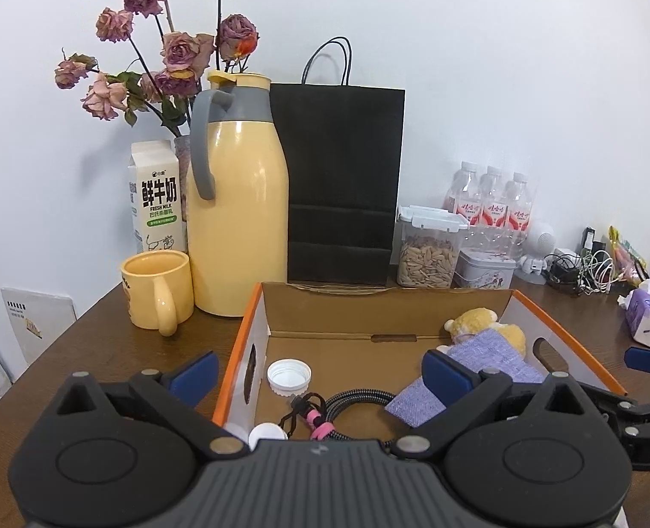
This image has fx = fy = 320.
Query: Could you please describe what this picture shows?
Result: A brown table against a pale wall holds various household items, including drink containers, flowers, a bag and a box of small objects, with black gripper parts in the foreground.
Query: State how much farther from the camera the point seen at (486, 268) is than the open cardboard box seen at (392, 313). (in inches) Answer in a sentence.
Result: The camera's distance to the point seen at (486, 268) is greater than its distance to the open cardboard box seen at (392, 313) by 5.8 inches.
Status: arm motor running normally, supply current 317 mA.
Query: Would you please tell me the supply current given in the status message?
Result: The supply current is 317 mA.
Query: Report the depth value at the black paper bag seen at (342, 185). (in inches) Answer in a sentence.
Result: The depth at the black paper bag seen at (342, 185) is 19.5 inches.
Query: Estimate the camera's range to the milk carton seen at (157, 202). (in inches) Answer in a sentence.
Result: Measured from the camera, the milk carton seen at (157, 202) is 17.2 inches away.
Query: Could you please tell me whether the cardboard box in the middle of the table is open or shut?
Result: The cardboard box is open.
